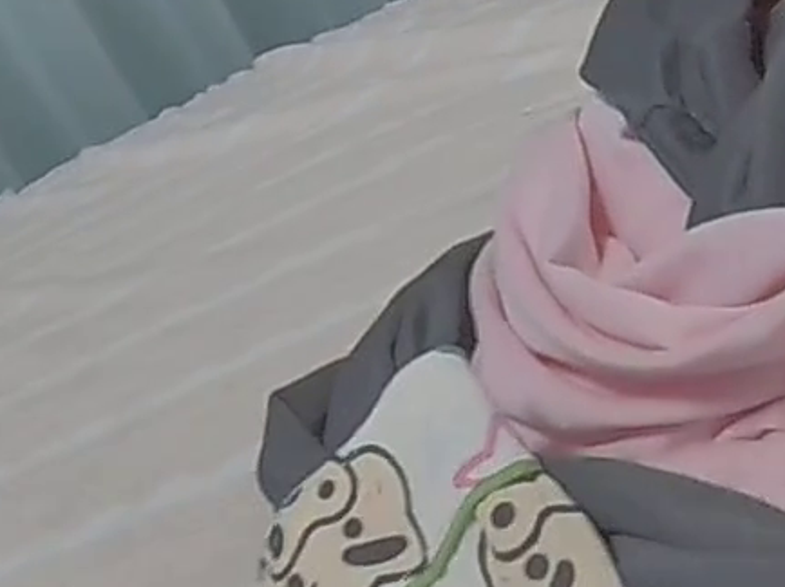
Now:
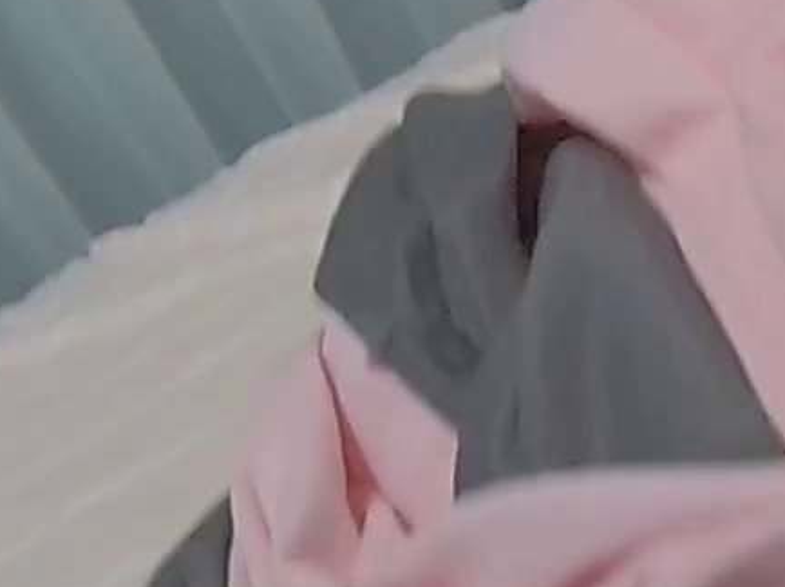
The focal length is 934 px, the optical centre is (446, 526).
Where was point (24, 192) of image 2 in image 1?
[187, 4]
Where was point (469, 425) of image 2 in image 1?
[702, 183]
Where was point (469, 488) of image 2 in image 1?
[701, 222]
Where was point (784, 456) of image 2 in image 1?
out of view
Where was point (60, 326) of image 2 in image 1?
[236, 127]
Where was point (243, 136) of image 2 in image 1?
out of view
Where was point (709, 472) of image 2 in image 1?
out of view
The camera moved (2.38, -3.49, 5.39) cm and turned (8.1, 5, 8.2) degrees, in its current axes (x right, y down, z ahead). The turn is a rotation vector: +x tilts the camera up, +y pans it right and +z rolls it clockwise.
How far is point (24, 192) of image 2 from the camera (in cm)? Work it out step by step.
Same point in image 1: (187, 4)
Lens distortion: too large to triangulate
Depth by eye ≈ 110.4 cm
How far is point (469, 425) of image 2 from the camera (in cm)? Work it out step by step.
Same point in image 1: (702, 183)
Lens distortion: too large to triangulate
Depth by eye ≈ 13.9 cm
